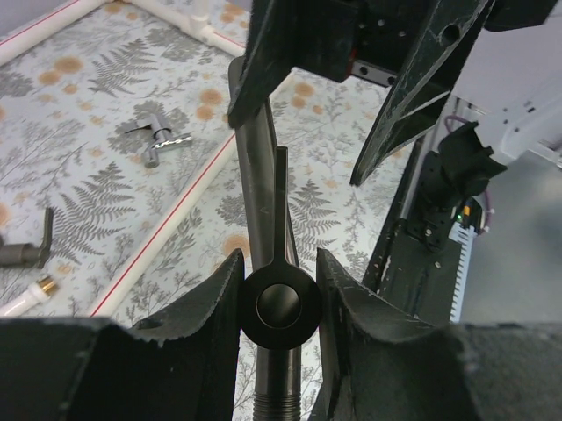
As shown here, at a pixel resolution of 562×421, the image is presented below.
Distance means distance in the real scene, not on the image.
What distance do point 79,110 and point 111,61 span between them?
121mm

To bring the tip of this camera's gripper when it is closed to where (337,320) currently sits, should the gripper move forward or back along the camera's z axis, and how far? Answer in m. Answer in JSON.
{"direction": "back", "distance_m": 0.056}

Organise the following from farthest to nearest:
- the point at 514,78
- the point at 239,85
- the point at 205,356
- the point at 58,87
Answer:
the point at 514,78 > the point at 58,87 > the point at 239,85 > the point at 205,356

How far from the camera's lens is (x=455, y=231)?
577 mm

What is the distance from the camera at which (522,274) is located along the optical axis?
1.857 feet

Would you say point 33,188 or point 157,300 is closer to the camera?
point 157,300

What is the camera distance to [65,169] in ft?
1.569

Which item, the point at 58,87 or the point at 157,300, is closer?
the point at 157,300

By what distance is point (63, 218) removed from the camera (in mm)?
445

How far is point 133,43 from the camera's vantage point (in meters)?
0.627

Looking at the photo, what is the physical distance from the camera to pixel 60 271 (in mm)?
414

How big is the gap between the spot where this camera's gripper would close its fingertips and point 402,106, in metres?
0.095

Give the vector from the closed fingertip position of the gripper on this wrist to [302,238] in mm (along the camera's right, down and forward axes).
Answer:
(26, 20, 361)

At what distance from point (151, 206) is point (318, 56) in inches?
13.44

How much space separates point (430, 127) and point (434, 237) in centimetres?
38.2

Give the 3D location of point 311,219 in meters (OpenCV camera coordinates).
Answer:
(0.038, 0.013, 0.529)

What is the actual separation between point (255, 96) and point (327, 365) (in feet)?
0.522

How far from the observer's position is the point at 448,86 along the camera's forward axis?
7.54 inches

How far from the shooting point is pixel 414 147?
25.86 inches

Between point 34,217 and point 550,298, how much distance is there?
774 millimetres

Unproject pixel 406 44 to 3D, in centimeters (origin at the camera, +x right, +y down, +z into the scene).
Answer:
(7.4, -10.4, 21.2)

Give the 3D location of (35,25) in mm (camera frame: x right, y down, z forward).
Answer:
(-430, -319, 585)

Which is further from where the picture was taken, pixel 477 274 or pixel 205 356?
pixel 477 274

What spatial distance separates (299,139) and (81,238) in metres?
0.366

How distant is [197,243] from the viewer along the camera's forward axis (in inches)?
18.52

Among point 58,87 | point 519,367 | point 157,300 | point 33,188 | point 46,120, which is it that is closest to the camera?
point 519,367

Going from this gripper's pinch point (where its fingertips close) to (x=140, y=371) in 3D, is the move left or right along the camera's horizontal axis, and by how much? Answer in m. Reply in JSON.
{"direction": "left", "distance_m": 0.019}
